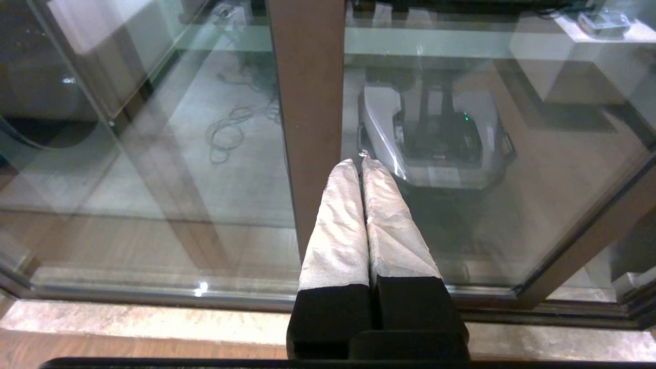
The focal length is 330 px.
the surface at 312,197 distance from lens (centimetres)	29.7
